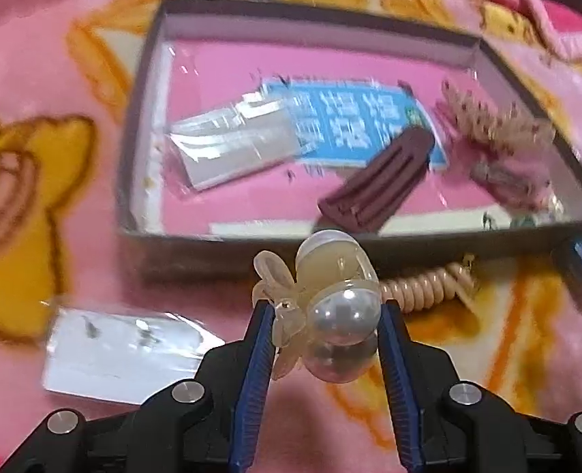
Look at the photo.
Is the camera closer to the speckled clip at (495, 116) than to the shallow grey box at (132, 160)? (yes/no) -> No
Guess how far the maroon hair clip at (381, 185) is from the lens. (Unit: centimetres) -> The distance from the camera to the maroon hair clip at (381, 185) is 23.9 cm.
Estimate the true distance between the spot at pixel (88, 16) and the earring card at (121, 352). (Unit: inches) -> The spot at pixel (88, 16) and the earring card at (121, 352) are 12.1 in apart.
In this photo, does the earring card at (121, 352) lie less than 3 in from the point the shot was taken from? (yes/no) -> No
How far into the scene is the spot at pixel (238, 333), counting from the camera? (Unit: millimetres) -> Measured from the camera, the spot at pixel (238, 333) is 185 mm away.
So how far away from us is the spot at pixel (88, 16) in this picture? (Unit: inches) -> The range from the camera to the spot at pixel (88, 16) is 12.2 in.
